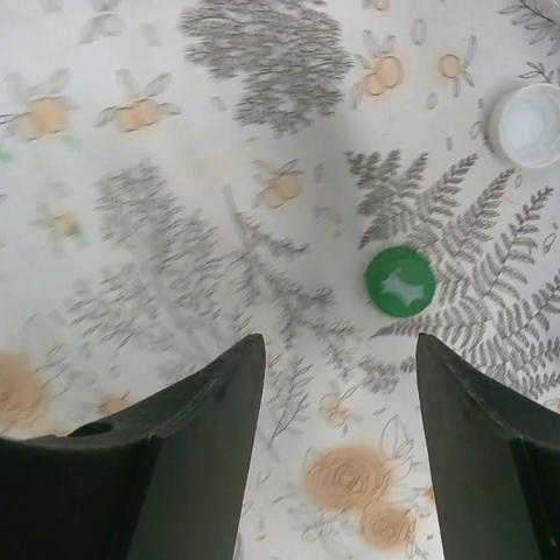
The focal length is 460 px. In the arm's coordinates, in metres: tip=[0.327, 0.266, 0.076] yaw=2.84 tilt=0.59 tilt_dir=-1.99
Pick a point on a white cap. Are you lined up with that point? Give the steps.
White cap: at (531, 124)
Where the gripper would land: (331, 290)
Offset right in the image ≈ 0.080 m
Offset up in the image ≈ 0.071 m
Image right, in the arm's axes = (cos(yaw), sin(yaw)) = (cos(2.84), sin(2.84)) = (-0.955, 0.297)
Image up, in the arm's axes = (-sin(yaw), cos(yaw)) = (-0.297, -0.955)
Move = offset right · image right + offset up · image up = 0.080 · (-0.955, 0.297) + 0.071 · (-0.297, -0.955) = (-0.097, -0.044) m
New position = tip + move = (0.327, 0.266) + (-0.097, -0.044) = (0.230, 0.222) m
Length of the move = √((-0.097)² + (-0.044)²) = 0.107 m
Lined up (within 0.02 m)? 0.107 ≥ 0.02, so no
